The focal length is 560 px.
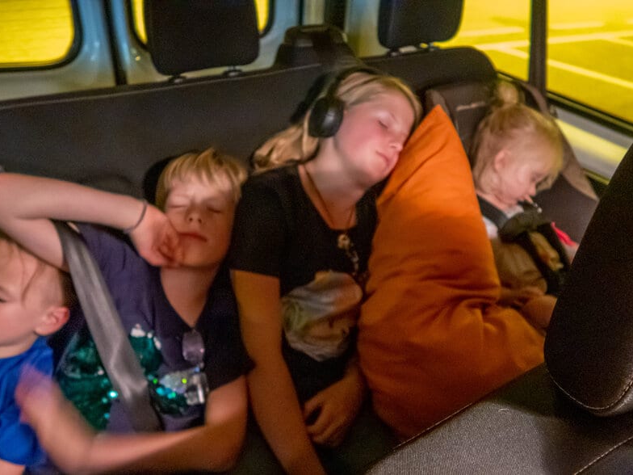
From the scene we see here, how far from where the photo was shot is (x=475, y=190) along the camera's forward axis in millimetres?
1610

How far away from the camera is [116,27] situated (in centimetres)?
201

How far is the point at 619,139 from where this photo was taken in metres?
2.13

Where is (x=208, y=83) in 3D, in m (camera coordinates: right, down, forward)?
(-0.29, -0.41, 1.49)

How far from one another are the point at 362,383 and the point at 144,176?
741mm

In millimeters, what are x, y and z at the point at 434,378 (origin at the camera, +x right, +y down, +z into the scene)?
(250, 297, 1182)

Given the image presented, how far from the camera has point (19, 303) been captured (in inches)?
45.4

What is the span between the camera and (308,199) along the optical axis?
4.35ft

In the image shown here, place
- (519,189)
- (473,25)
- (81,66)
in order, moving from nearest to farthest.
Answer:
(519,189) < (81,66) < (473,25)

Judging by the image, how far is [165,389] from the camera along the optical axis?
1.25 metres

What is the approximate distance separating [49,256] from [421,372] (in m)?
0.82

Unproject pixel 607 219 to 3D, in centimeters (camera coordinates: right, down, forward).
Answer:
(34, -2, 66)

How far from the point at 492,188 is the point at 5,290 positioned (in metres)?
1.32

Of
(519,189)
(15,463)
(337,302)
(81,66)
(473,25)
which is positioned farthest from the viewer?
(473,25)

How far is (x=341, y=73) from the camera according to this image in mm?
1578

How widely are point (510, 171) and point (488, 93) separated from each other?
0.39 m

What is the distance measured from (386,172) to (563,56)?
6.11 m

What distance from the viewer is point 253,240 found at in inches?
48.1

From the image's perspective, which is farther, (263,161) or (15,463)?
(263,161)

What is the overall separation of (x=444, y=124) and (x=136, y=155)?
0.81 meters

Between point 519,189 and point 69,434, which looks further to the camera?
point 519,189

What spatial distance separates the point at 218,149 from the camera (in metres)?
1.48

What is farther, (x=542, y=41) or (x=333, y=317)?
(x=542, y=41)
